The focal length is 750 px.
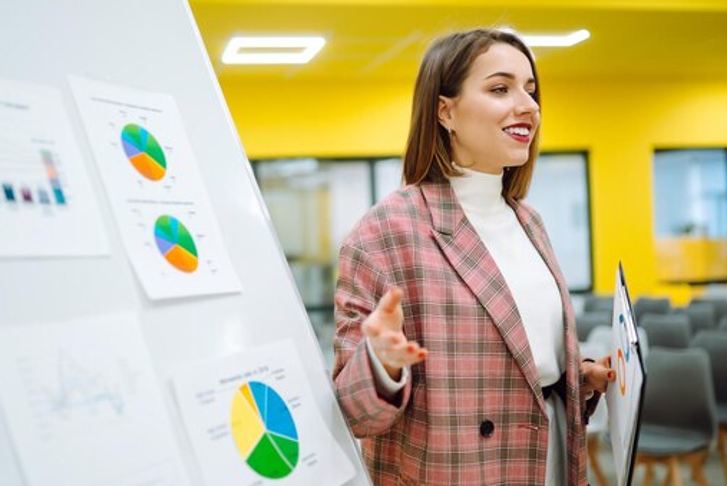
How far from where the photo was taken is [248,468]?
95 centimetres

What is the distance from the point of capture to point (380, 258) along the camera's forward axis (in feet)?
4.28

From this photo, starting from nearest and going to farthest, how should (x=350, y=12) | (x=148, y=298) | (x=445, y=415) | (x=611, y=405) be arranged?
(x=148, y=298)
(x=445, y=415)
(x=611, y=405)
(x=350, y=12)

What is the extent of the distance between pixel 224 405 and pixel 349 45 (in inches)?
223

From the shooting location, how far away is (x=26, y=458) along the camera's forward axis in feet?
2.37

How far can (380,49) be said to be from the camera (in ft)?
21.4

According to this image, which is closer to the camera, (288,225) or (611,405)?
(611,405)

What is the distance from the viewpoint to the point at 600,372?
1.52 metres

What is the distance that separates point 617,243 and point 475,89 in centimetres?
756

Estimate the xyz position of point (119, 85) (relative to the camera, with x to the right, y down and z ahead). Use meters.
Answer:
(-0.33, -0.21, 0.99)

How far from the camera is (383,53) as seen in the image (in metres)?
6.68

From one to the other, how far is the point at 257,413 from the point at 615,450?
0.90 m

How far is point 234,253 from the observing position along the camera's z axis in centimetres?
108

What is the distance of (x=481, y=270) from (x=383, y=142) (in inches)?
263

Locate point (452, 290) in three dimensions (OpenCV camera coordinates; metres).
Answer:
(0.16, 0.08, 1.33)

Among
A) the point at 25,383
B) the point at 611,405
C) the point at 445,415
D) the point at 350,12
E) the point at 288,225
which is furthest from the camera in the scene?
the point at 288,225

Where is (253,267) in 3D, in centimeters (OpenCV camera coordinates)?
(-16, 4, 111)

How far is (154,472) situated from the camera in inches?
32.7

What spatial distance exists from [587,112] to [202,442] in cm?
828

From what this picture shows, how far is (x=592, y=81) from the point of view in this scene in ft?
28.1

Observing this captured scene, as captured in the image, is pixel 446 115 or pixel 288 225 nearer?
pixel 446 115

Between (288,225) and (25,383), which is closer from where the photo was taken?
(25,383)

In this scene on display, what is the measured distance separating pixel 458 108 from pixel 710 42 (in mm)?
6418
